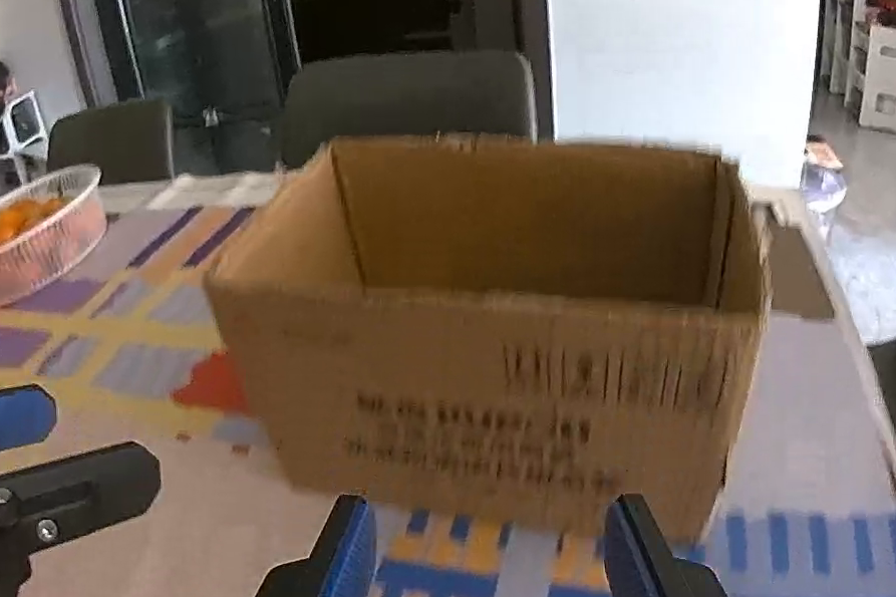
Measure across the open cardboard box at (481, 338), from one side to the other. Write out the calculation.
Physical size ≈ 20.3 cm
Opposite edges: (464, 514), (502, 137)
Apparent size = √((502 - 464)² + (514 - 137)²) = 379 px
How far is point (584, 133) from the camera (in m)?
1.390
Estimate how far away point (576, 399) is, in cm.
23.6
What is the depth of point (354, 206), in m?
0.376
